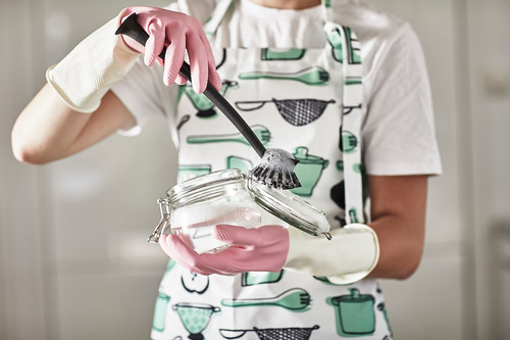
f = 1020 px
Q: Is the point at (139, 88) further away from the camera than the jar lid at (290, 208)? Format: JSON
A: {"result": true}
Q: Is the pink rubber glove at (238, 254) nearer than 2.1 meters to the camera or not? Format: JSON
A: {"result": true}
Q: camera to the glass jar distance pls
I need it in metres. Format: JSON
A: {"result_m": 1.13}
